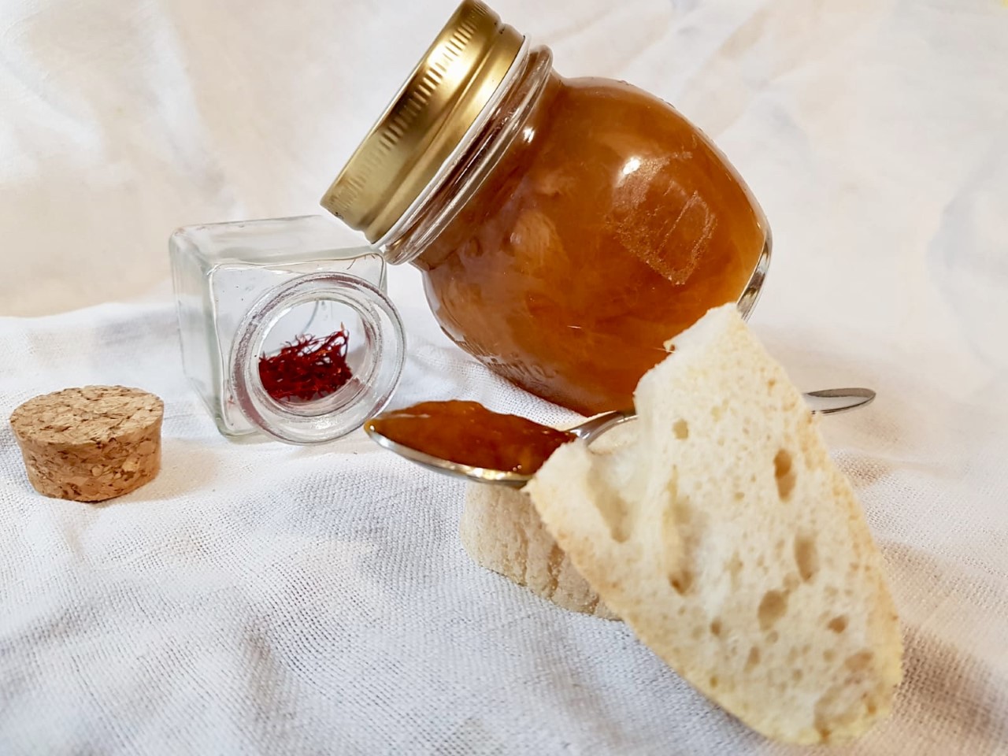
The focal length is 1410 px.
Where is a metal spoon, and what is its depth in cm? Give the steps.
Location: (598, 428)
Endpoints: (381, 445), (873, 392)
Size in the image = sqrt((873 - 381)^2 + (445 - 392)^2) = 495 px
True size ≈ 11.4 cm
Distance from the camera = focal length * true size / size in the image = 1410 * 11.4 / 495 = 32.5 cm
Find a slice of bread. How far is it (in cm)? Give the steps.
Location: (734, 542)
Endpoints: (640, 381), (849, 738)
Size in the image = sqrt((849 - 640)^2 + (738 - 381)^2) = 414 px
True size ≈ 8.0 cm
Distance from the camera = focal length * true size / size in the image = 1410 * 8.0 / 414 = 27.2 cm
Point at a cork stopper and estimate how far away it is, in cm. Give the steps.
Location: (90, 441)
Endpoints: (18, 445), (159, 436)
Size in the image = sqrt((159 - 18)^2 + (445 - 436)^2) = 141 px
True size ≈ 3.4 cm
Distance from the camera = focal length * true size / size in the image = 1410 * 3.4 / 141 = 34.0 cm
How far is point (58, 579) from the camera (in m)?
0.308
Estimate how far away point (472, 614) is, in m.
0.298
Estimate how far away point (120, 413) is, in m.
0.349
